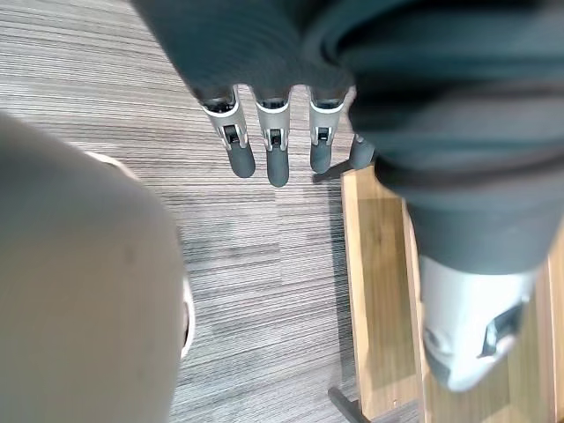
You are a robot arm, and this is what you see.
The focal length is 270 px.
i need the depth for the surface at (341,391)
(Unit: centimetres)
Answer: 63.4 centimeters
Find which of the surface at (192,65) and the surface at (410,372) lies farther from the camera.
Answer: the surface at (410,372)
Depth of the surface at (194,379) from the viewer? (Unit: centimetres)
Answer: 52.3 centimeters
